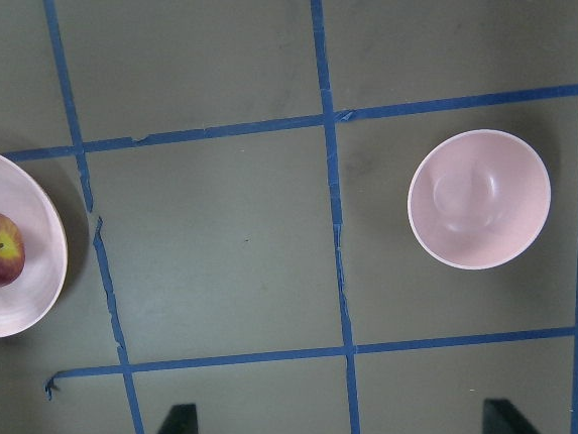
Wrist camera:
From the camera's perspective, if the gripper moves sideways to knock the apple aside, is the gripper side farthest from the apple its left or right? -> right
Would an arrow drawn from the gripper pointing away from the apple aim to the right or left? -> right
